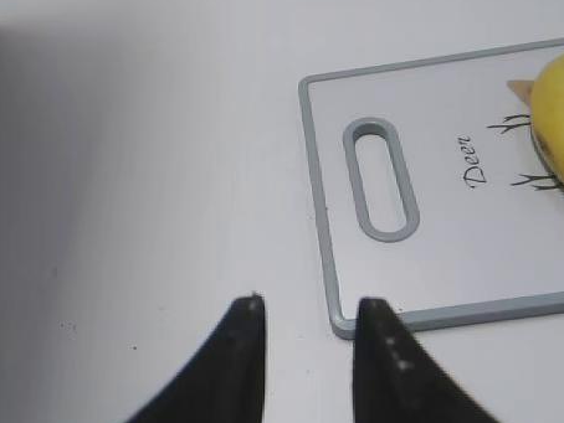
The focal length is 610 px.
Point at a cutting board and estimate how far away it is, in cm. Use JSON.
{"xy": [487, 243], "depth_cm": 37.8}
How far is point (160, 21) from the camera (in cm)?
55.5
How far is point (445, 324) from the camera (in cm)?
35.1
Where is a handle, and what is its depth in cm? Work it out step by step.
Pixel: (363, 127)
Endpoints: (352, 187), (407, 173)
Span in pixels = sqrt((407 - 352)^2 + (187 - 173)^2) = 57 px
Physical span: about 4.0 cm
Depth = focal length * physical span / span in pixels = 610 * 4.0 / 57 = 42.8 cm
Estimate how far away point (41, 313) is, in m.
0.377
